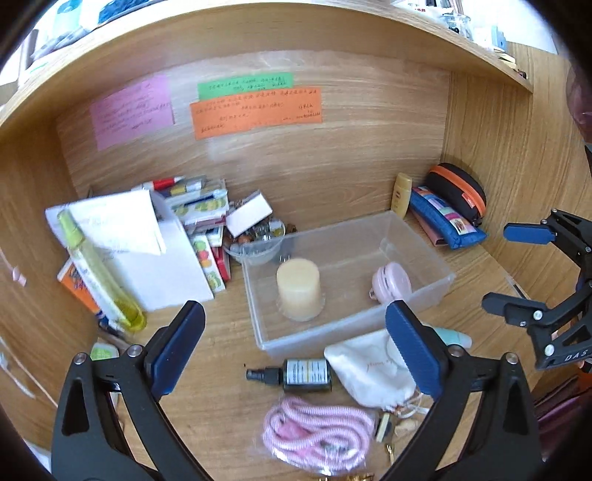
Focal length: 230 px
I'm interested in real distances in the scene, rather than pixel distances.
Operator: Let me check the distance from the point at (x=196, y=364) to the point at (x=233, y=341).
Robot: 2.5 in
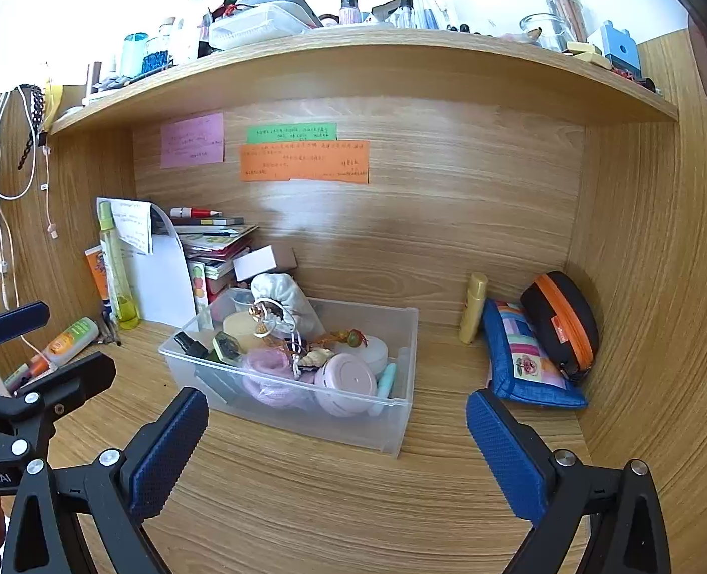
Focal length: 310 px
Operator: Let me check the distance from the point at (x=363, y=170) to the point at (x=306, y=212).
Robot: 4.3 in
